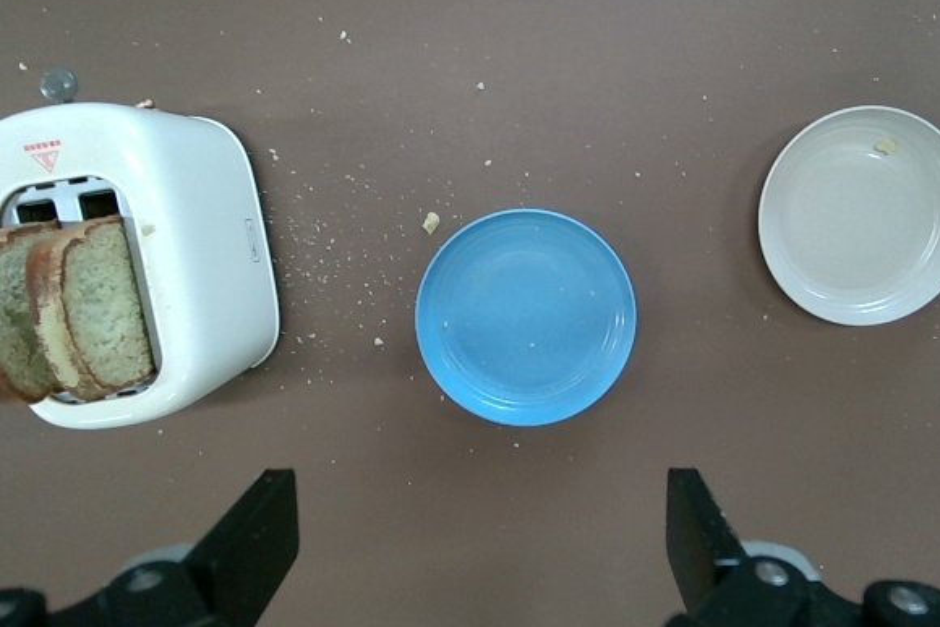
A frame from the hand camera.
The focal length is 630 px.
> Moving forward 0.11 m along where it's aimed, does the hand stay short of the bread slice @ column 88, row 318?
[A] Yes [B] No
A
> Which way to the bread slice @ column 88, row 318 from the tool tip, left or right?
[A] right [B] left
B
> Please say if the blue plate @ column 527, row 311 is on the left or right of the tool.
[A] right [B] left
A
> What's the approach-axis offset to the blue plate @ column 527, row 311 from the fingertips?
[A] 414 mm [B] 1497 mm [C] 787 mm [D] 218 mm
A
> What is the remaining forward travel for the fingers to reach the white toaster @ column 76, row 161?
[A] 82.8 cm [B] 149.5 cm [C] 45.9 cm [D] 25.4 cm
D
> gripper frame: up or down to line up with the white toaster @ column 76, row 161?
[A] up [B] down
A
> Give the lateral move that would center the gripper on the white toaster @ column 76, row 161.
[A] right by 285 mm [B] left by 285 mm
B
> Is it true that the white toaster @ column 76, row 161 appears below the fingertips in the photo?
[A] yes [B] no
B
